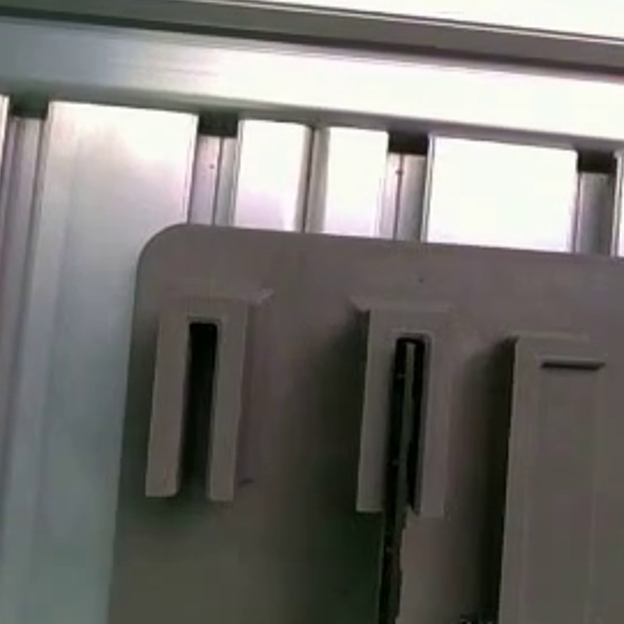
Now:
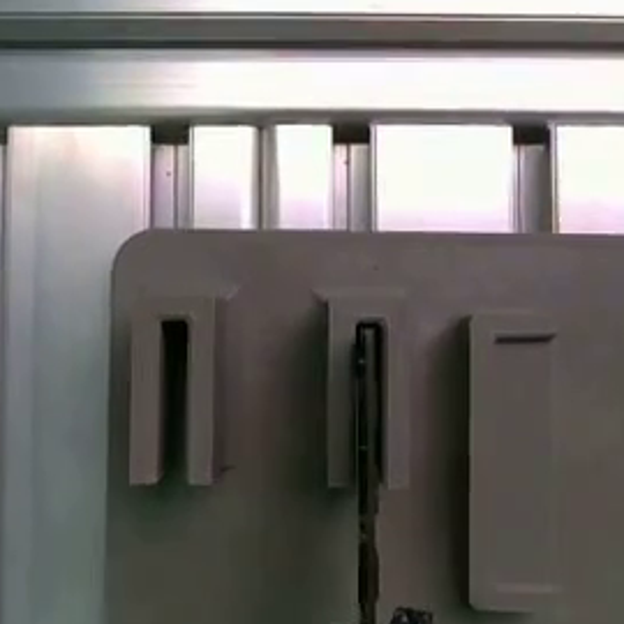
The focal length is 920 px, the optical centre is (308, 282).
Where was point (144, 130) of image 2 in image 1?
[191, 119]
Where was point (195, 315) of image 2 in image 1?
[226, 318]
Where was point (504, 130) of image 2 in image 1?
[570, 155]
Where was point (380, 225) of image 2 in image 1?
[429, 237]
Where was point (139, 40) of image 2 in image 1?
[195, 24]
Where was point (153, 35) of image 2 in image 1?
[210, 20]
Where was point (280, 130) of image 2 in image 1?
[334, 132]
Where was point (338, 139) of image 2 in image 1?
[393, 148]
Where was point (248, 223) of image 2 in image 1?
[290, 225]
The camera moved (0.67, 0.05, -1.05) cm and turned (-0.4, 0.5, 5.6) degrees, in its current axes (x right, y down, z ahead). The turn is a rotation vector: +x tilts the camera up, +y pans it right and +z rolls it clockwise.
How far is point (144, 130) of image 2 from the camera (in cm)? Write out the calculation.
In image 1: (191, 119)
Lens distortion: small
With the camera's turn undone = (191, 119) rotated by (0.4, -0.5, -5.6) degrees = (167, 125)
Disparity in x = 167 − 144 = 23 px
Pixels from centre = 167 − 308 = -141 px
Depth = (focal length × move right − pixels from centre × move ahead) / disparity = (920 × 0.67 − (-141) × (-1.05)) / 23 = (616.4 − 148.05) / 23 = 468.35 / 23 = 20.4 cm
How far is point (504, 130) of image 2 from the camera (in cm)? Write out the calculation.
In image 1: (570, 155)
Lens distortion: small
With the camera's turn undone = (570, 155) rotated by (0.4, -0.5, -5.6) degrees = (548, 124)
Disparity in x = 548 − 504 = 44 px
Pixels from centre = 548 − 308 = 240 px
Depth = (focal length × move right − pixels from centre × move ahead) / disparity = (920 × 0.67 − 240 × (-1.05)) / 44 = (616.4 − (-252)) / 44 = 868.4 / 44 = 19.7 cm
